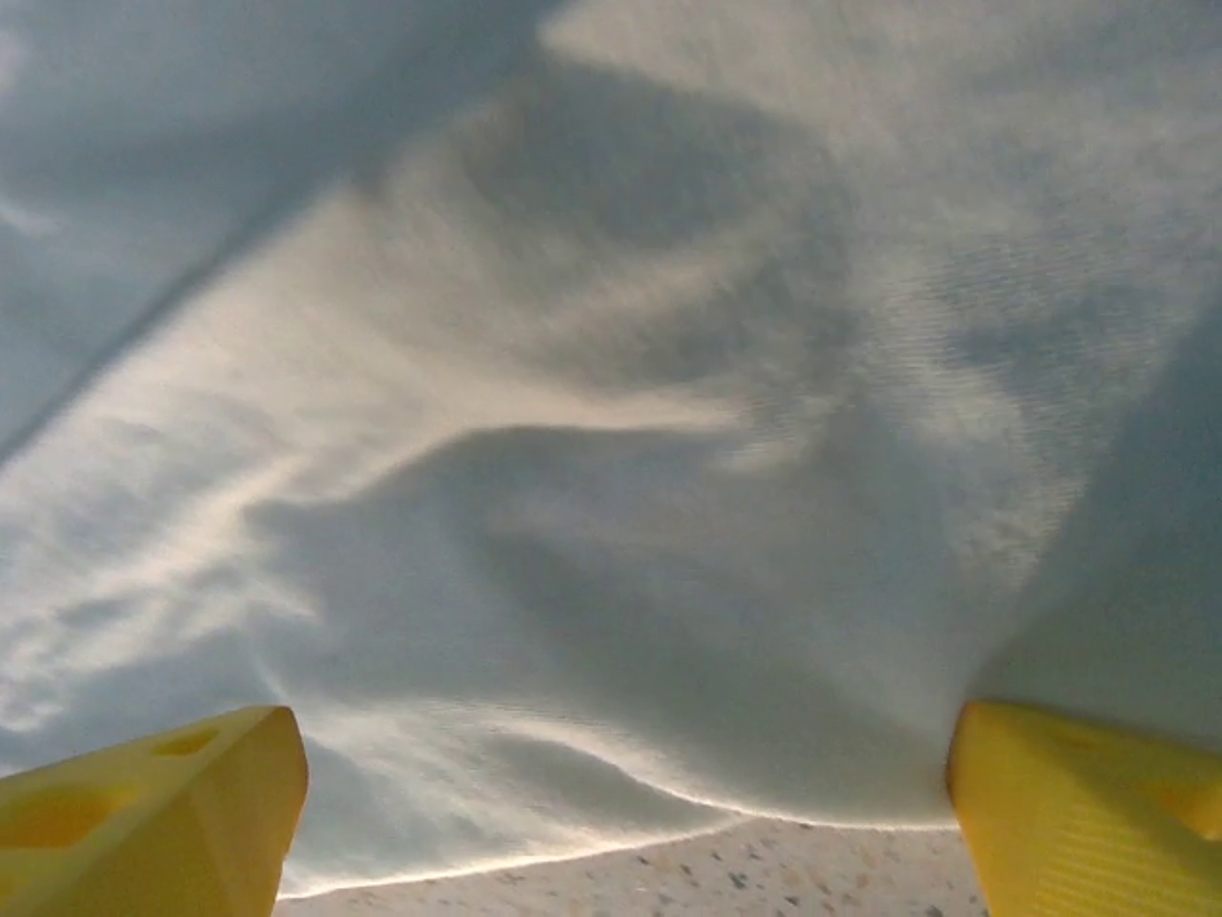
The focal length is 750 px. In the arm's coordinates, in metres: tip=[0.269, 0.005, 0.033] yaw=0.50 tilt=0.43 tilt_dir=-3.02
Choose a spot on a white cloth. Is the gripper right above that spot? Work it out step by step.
White cloth: at (701, 411)
Spot straight below the gripper: (670, 672)
Error right in the picture ≈ 0.003 m
Error up in the picture ≈ 0.038 m
Picture right, in the arm's axes = (cos(yaw), sin(yaw)) = (cos(0.50), sin(0.50)) = (0.878, 0.479)
Picture up, in the arm's axes = (-sin(yaw), cos(yaw)) = (-0.479, 0.878)
Move = error right * picture right + error up * picture up = 0.003 * (0.878, 0.479) + 0.038 * (-0.479, 0.878) = (-0.016, 0.035) m
Target = tip + move = (0.269, 0.005) + (-0.016, 0.035) = (0.253, 0.040) m
Length of the move = sqrt((-0.016)^2 + 0.035^2) = 0.038 m
Lined up (within 0.02 m)? 0.038 >= 0.02, so no
